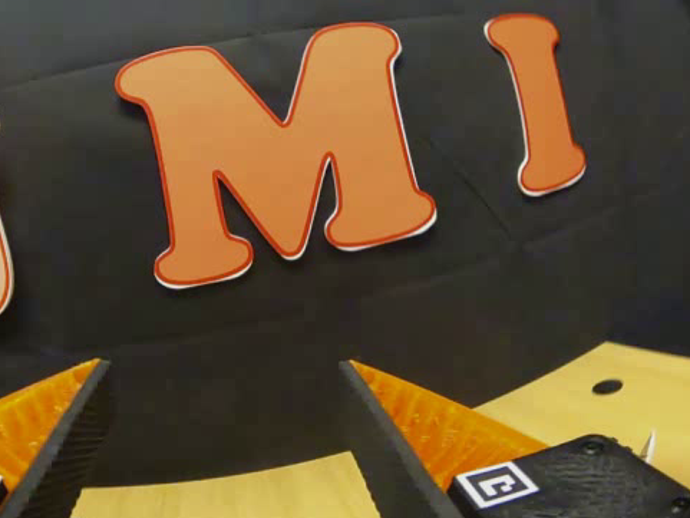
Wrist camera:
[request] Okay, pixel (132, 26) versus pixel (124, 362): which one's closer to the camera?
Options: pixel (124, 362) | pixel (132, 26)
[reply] pixel (132, 26)
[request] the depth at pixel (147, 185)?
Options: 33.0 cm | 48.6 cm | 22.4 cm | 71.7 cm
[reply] 48.6 cm
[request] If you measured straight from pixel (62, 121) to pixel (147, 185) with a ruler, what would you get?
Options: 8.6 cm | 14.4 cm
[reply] 14.4 cm
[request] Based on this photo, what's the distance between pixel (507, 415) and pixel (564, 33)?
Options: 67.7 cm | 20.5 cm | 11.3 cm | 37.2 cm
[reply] 67.7 cm
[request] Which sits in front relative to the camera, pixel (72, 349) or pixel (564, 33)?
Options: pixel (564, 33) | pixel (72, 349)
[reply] pixel (72, 349)
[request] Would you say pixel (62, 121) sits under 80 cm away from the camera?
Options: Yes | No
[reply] Yes
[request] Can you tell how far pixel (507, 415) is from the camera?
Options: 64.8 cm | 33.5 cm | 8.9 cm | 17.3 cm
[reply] 64.8 cm
